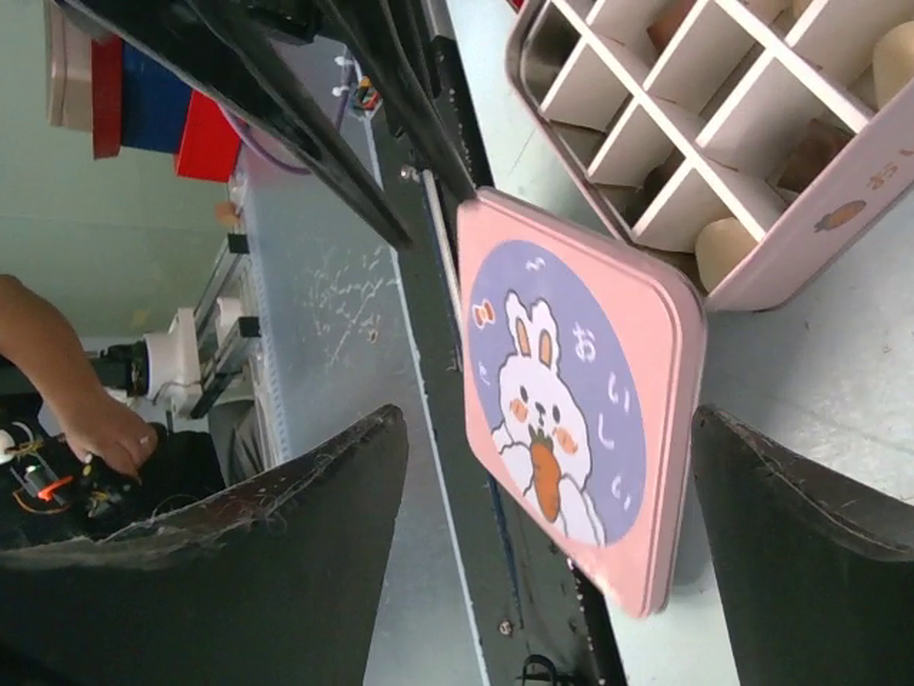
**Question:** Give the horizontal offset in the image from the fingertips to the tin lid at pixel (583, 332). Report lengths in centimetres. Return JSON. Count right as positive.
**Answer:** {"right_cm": 1.6}

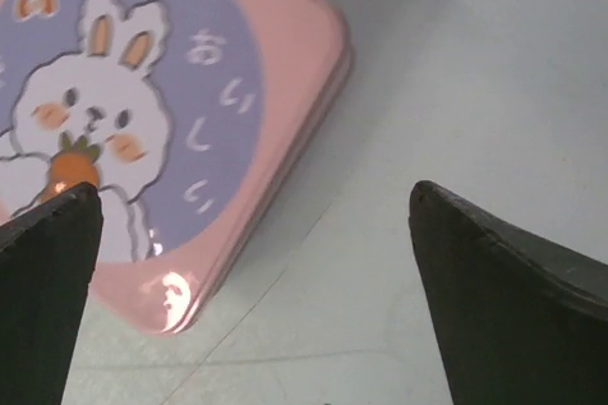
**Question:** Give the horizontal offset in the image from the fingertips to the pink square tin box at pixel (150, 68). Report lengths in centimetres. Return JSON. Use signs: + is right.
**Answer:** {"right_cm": -5.1}

